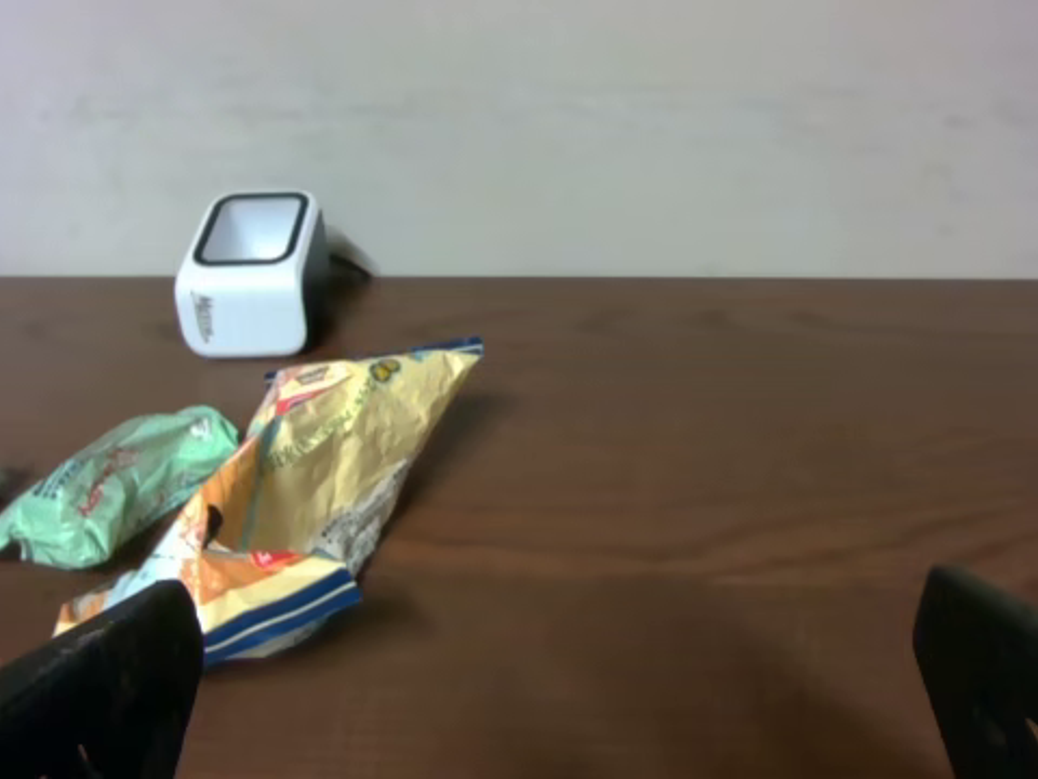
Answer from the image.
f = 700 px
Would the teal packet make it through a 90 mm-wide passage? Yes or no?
yes
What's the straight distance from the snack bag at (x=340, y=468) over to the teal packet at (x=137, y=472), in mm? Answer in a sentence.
The distance separating the snack bag at (x=340, y=468) and the teal packet at (x=137, y=472) is roughly 101 mm.
